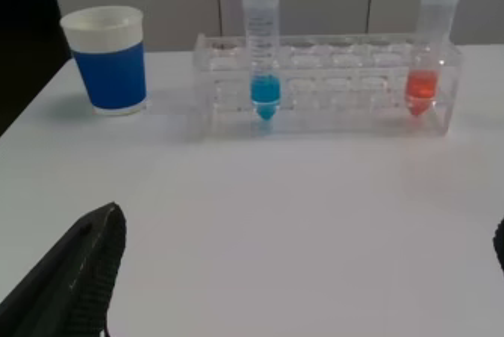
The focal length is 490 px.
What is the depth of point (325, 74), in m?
0.435
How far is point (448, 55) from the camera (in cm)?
43.2
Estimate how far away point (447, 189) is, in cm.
39.5
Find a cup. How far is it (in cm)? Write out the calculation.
Location: (119, 67)
Opposite edges: (101, 6), (105, 113)
Size in the image = √((105 - 101)² + (113 - 6)²) = 107 px
Real size ≈ 10.7 cm
Distance from the camera = focal length × real size / size in the image = 490 × 10.7 / 107 = 49.0 cm
